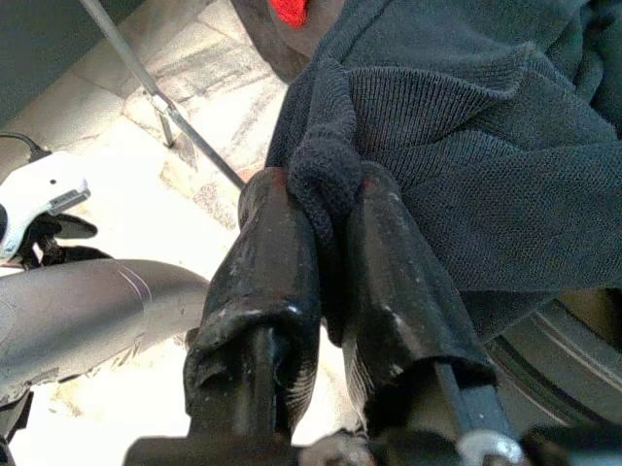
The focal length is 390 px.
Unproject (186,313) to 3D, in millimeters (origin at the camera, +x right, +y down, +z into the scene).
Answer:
(-130, 90, 413)

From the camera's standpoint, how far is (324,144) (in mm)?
76

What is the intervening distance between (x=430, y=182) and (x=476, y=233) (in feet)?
0.057

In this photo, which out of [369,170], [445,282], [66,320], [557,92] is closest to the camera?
[445,282]

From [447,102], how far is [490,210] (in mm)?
30

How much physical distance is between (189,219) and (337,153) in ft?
3.677

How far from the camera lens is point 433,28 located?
0.125 m

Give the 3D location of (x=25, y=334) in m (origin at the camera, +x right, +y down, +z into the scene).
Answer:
(-0.189, 0.071, 0.261)

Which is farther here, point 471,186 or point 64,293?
point 64,293

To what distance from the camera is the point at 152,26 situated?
1140 millimetres

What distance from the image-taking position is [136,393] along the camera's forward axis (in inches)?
37.76

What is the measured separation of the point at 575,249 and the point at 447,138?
43 mm

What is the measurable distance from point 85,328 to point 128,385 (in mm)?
801

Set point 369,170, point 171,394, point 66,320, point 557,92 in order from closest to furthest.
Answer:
1. point 369,170
2. point 557,92
3. point 66,320
4. point 171,394

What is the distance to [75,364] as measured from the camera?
0.972ft

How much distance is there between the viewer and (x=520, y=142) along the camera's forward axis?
105 millimetres

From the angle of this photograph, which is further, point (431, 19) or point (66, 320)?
point (66, 320)

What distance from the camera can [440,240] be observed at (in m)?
0.099

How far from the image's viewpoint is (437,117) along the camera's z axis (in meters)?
0.104

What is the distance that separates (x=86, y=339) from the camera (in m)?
0.298

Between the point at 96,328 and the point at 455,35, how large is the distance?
31.2 centimetres

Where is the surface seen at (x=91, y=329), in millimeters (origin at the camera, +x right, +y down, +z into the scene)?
(-168, 79, 302)

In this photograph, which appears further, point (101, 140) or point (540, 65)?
point (101, 140)
